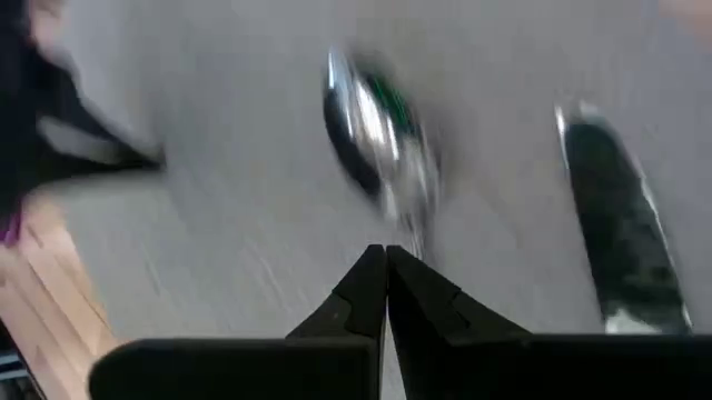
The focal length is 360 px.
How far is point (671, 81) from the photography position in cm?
9.0

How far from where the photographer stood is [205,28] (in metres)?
0.182

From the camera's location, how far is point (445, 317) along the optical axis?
6.4 cm

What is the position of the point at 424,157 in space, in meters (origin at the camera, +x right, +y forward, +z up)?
(0.025, 0.128, 0.015)

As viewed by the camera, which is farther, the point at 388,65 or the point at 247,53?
the point at 247,53

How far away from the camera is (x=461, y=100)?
0.389 ft

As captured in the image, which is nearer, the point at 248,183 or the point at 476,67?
the point at 476,67

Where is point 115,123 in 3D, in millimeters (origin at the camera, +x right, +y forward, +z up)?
(-161, 243, 52)

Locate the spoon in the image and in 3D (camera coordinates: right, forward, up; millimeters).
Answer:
(373,133), at (8, 138, 26)

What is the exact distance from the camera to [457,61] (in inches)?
4.64

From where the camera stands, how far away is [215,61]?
0.181 m

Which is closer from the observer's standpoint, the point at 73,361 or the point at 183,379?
the point at 183,379

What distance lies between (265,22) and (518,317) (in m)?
0.156

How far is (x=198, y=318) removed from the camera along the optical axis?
0.217m

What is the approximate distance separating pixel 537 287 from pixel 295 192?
102mm

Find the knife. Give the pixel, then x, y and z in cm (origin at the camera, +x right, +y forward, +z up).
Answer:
(617, 238), at (7.4, 10.0, -1.0)

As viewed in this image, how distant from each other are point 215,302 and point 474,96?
174 millimetres

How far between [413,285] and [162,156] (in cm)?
19.3

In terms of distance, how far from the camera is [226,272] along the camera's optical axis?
197mm
